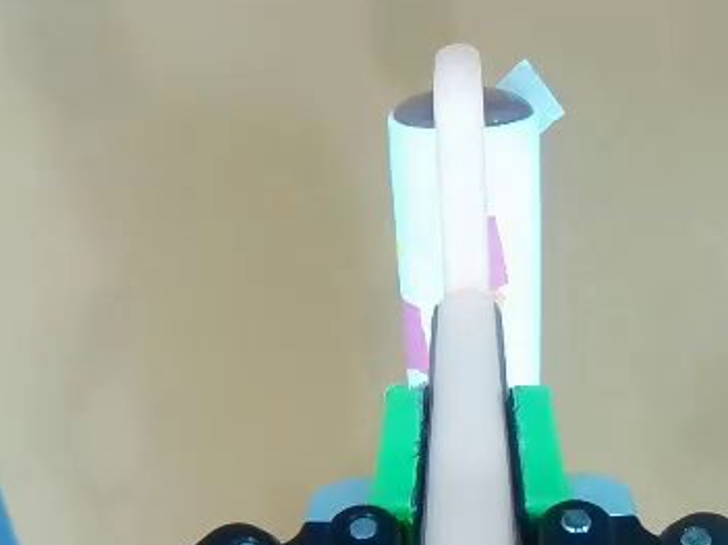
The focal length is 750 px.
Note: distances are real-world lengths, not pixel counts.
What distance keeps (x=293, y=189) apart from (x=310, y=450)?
0.175 m

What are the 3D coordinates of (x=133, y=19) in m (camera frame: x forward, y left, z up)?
(0.384, 0.129, 0.136)

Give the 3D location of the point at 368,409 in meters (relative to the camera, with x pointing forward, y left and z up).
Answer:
(0.478, -0.002, -0.088)

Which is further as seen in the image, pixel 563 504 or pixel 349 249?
pixel 349 249

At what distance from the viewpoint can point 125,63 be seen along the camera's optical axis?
0.392 m

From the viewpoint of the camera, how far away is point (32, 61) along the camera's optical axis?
15.22 inches

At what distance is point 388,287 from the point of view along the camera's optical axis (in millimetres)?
451

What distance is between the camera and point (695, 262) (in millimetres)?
458

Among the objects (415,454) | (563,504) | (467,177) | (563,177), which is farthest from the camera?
(563,177)

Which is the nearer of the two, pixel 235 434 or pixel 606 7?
pixel 606 7

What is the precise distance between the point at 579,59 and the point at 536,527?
0.349m

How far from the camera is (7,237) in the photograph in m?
0.420

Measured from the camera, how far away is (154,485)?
48.7cm

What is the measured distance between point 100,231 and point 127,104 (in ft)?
0.248

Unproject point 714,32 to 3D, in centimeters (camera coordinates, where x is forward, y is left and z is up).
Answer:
(40.5, -21.0, 14.6)

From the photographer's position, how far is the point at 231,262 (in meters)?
0.437

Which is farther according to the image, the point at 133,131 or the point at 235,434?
the point at 235,434

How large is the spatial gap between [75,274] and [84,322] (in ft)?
0.102

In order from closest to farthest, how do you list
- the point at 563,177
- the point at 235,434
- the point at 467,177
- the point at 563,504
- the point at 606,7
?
the point at 563,504
the point at 467,177
the point at 606,7
the point at 563,177
the point at 235,434

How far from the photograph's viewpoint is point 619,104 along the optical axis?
1.377ft

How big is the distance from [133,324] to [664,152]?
1.120ft

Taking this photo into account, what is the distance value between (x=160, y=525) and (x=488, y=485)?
1.422ft

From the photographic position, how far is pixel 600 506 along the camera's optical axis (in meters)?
0.121
